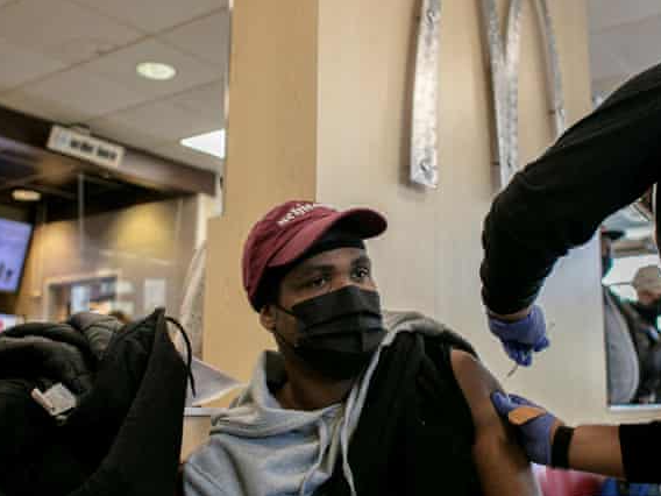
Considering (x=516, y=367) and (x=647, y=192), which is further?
(x=516, y=367)

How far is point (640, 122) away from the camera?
0.98 meters

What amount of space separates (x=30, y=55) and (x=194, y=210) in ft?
8.46

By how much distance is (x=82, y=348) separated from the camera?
1.50 m

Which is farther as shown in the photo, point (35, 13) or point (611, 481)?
point (35, 13)

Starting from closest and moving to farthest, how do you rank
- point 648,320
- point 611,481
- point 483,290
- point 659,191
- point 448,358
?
point 659,191, point 483,290, point 448,358, point 611,481, point 648,320

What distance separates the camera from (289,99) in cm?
215

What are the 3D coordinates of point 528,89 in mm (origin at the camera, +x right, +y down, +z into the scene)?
(813, -650, 3251)

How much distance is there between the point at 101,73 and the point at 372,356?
156 inches

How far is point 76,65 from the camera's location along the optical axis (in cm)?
498

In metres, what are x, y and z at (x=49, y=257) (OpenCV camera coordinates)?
(-2.64, 0.09, 7.73)

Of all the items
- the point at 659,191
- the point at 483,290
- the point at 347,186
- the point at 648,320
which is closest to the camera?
the point at 659,191

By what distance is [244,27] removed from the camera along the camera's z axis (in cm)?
236

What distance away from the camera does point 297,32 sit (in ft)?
7.13

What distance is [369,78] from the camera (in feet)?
7.47

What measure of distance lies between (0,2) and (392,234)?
2.98 m

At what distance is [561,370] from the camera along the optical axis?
3.03 m

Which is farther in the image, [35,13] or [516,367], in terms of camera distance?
[35,13]

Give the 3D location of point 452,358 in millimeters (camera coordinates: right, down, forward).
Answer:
(255, 230, 1666)

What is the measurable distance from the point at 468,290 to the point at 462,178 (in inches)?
14.7

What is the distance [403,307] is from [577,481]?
3.17ft

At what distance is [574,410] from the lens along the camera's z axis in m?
3.10

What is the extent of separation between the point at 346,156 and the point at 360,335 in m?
0.64
